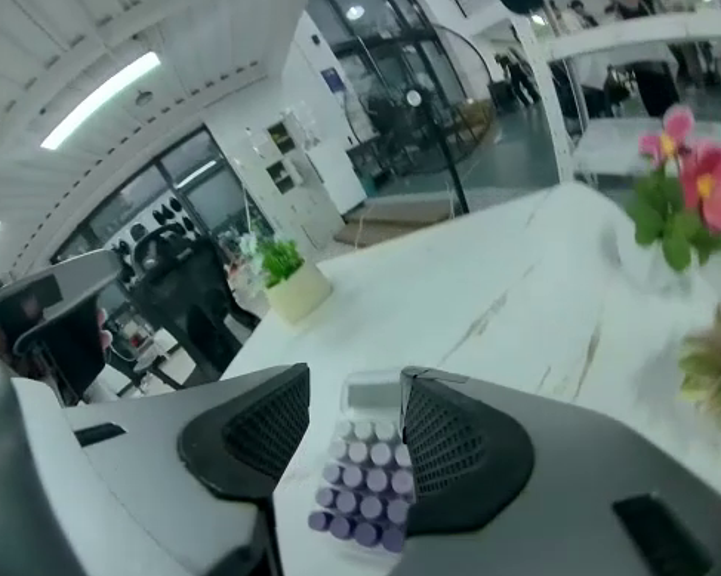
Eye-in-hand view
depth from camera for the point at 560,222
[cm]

26.7

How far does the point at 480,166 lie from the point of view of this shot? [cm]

189.9

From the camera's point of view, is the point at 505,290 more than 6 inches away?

Yep.

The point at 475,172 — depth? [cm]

184.9

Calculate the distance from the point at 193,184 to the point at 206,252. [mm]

2742

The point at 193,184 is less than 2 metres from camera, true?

Nope.

